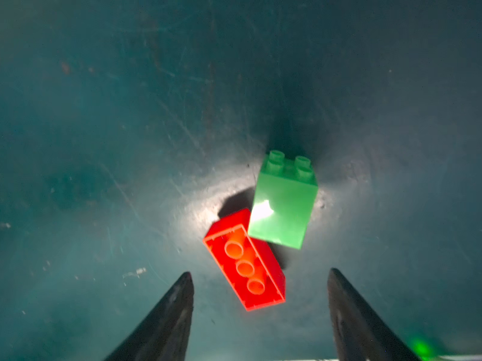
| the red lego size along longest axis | 68 mm |
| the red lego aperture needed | 36 mm |
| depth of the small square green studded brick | 107 mm |
